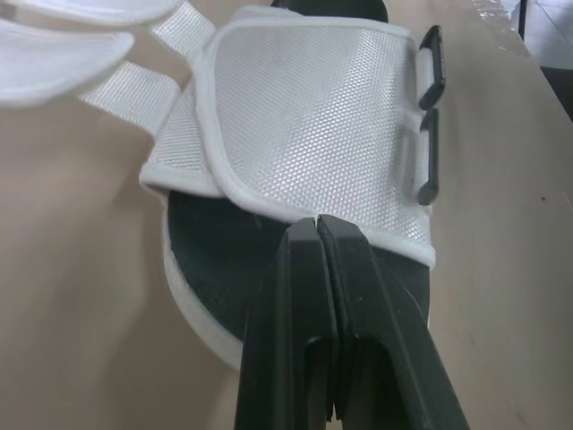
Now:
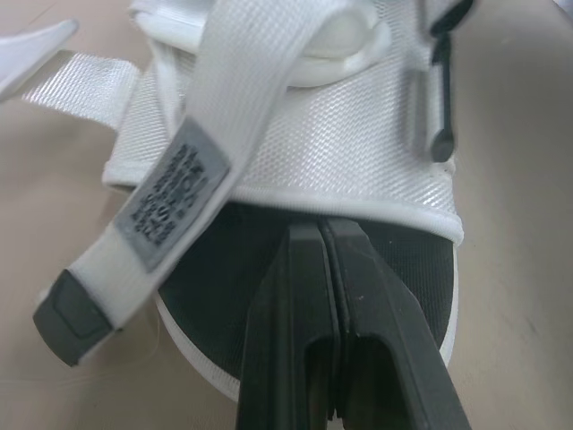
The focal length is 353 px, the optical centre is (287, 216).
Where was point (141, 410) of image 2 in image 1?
[171, 384]
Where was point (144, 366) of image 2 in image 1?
[173, 351]
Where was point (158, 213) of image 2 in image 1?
moved
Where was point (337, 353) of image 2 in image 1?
on the gripper
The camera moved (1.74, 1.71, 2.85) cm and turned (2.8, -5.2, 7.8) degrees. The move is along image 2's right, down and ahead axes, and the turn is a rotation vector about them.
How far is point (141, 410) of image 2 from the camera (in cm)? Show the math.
Same point in image 1: (171, 384)
Lens distortion: small
Corrected for the turn = (171, 384) rotated by (-2.8, 5.2, -7.8) degrees = (228, 414)
Shift in x = 228 - 141 = 87 px
Pixels from centre = 228 - 287 = -59 px
Depth = (focal length · move right - pixels from centre · move ahead) / shift = (353 · 1.74 - (-59) · 2.85) / 87 = (614.22 - (-168.15)) / 87 = 782.37 / 87 = 9.0 cm
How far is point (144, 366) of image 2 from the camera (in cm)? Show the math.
Same point in image 1: (173, 351)
Lens distortion: small
Corrected for the turn = (173, 351) rotated by (-2.8, 5.2, -7.8) degrees = (226, 380)
Shift in x = 226 - 144 = 82 px
Pixels from centre = 226 - 287 = -61 px
Depth = (focal length · move right - pixels from centre · move ahead) / shift = (353 · 1.74 - (-61) · 2.85) / 82 = (614.22 - (-173.85)) / 82 = 788.07 / 82 = 9.6 cm
